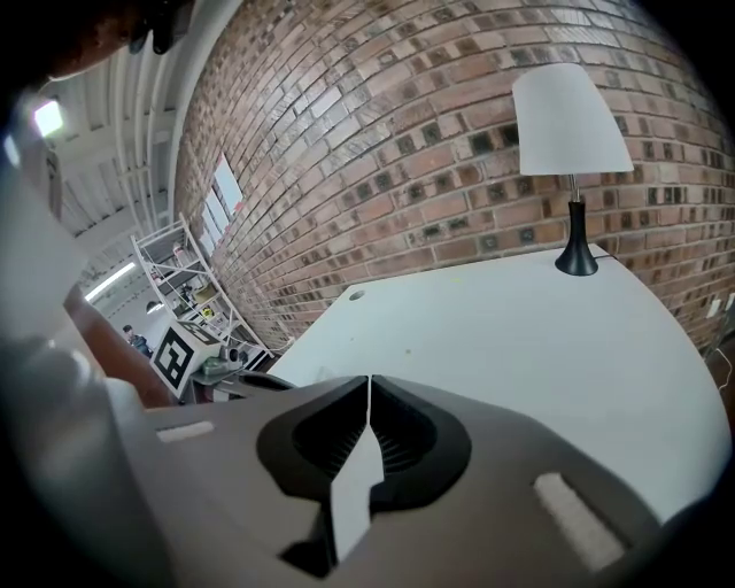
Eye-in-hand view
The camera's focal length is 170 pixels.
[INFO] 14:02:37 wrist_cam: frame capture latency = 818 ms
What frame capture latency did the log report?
The log reported a frame capture latency of 818 ms.
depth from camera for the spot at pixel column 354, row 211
About 52.3 cm.
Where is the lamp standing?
The lamp is on the white table, next to the brick wall.
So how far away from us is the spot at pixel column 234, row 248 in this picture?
About 102.2 cm.
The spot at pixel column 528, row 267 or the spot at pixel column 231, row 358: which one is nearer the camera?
The spot at pixel column 231, row 358.
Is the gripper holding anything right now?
No, it looks empty.
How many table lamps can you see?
Just one.
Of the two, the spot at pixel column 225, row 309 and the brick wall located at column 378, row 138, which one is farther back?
The spot at pixel column 225, row 309.
